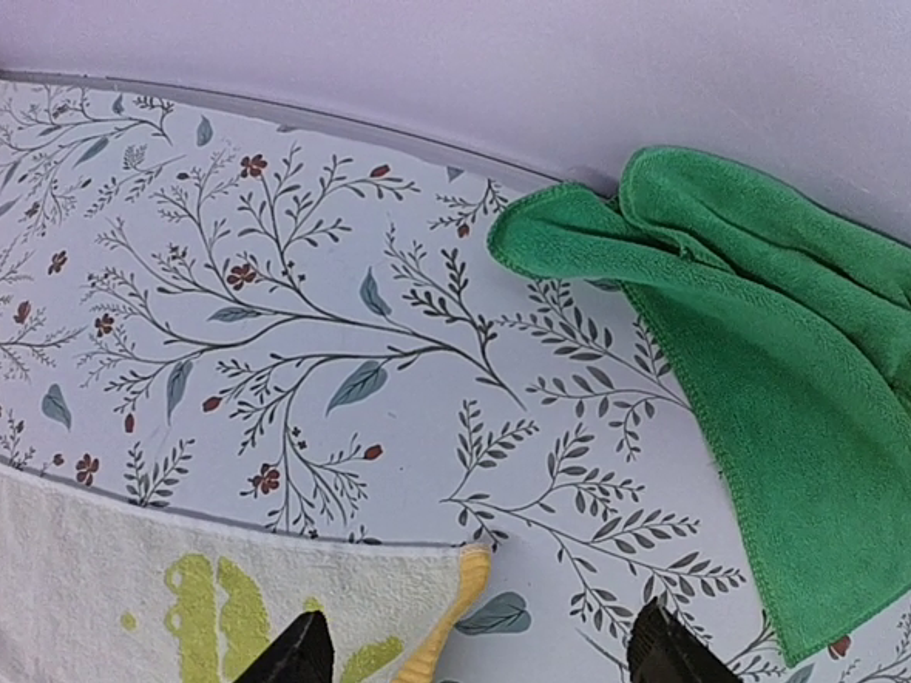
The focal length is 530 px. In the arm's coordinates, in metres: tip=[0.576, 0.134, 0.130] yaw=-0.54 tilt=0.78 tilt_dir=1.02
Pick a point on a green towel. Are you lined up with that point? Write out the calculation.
Green towel: pixel (809, 333)
Where the gripper would land if lowered straight down: (478, 589)
Gap right in the picture ≈ 0.153 m
Gap up in the picture ≈ 0.099 m
Picture right, in the arm's axes = (cos(yaw), sin(yaw)) = (cos(-0.54), sin(-0.54)) = (0.858, -0.514)
Picture up, in the arm's axes = (-sin(yaw), cos(yaw)) = (0.514, 0.858)
Move = gap right × picture right + gap up × picture up = 0.153 × (0.858, -0.514) + 0.099 × (0.514, 0.858) = (0.182, 0.006) m
Goal = tip + move = (0.576, 0.134) + (0.182, 0.006) = (0.758, 0.140) m
Distance to move = √(0.182² + 0.006²) = 0.182 m
Lined up (within 0.02 m)? 0.182 ≥ 0.02, so no
